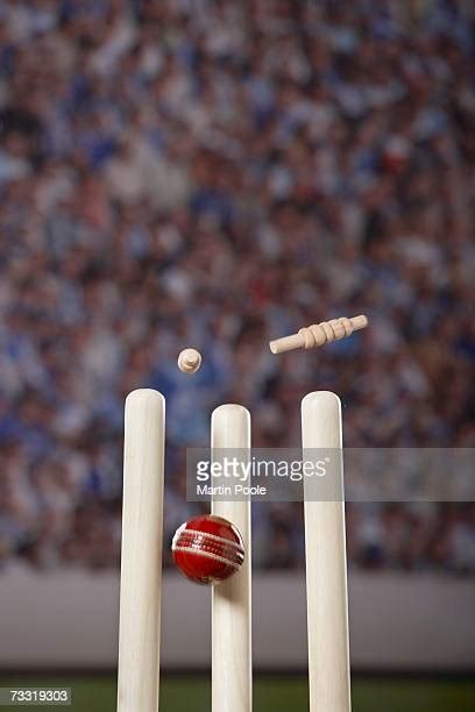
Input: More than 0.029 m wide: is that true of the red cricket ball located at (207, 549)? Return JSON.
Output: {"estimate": true}
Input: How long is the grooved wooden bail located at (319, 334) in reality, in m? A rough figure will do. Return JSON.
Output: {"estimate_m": 0.1}
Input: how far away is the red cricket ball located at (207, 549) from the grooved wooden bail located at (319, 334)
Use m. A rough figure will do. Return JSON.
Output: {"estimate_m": 0.3}
